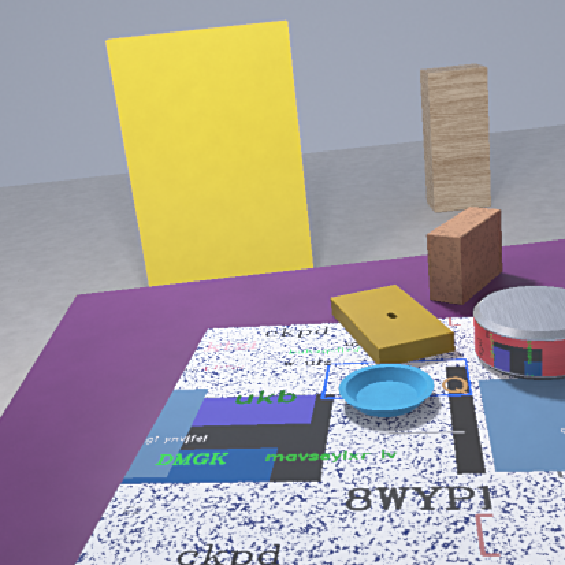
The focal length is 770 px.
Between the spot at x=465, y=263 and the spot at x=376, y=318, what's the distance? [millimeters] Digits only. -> 95
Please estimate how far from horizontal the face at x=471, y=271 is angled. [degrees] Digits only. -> 90
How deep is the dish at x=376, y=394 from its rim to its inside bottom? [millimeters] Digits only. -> 7
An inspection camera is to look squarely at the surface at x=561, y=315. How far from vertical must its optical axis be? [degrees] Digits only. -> 0
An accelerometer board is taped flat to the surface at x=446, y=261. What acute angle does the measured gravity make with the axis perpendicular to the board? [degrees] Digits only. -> 90
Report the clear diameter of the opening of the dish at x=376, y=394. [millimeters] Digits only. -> 52
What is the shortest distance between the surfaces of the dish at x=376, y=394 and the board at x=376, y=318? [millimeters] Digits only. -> 12
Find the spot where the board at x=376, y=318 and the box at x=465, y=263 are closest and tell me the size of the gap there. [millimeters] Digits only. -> 25
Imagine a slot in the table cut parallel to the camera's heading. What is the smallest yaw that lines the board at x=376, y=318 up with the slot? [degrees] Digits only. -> 12
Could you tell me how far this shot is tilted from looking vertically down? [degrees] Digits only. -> 69
